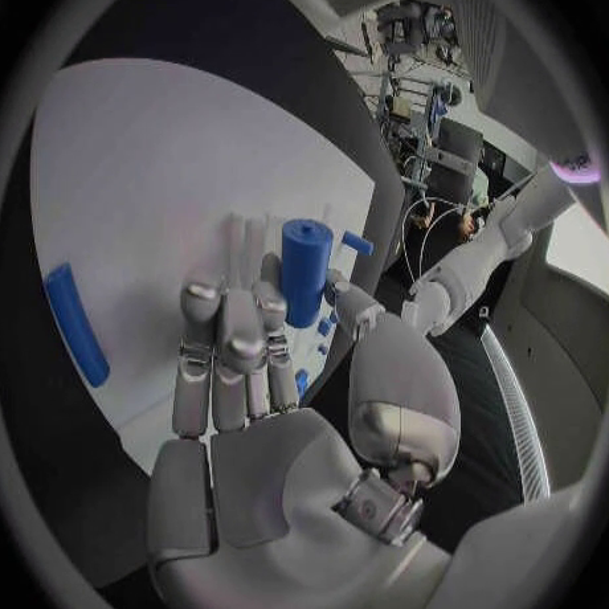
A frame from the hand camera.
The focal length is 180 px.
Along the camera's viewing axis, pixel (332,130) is 15.0 centimetres out.
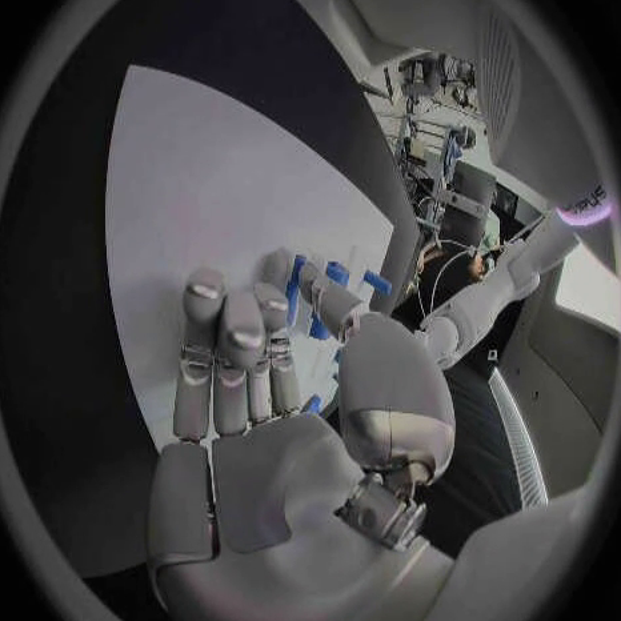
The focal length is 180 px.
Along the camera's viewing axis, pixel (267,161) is 9.7 centimetres out.
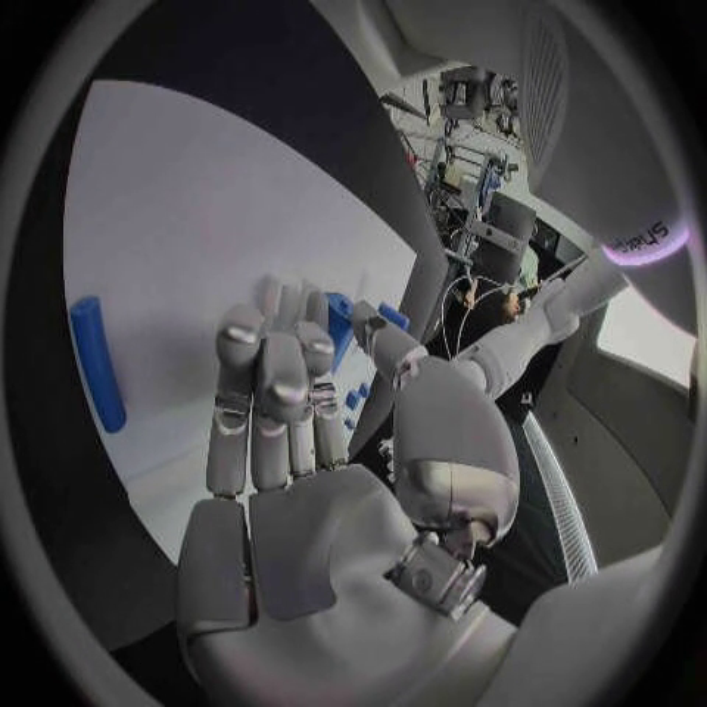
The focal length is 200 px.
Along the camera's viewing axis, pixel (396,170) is 18.1 centimetres out.
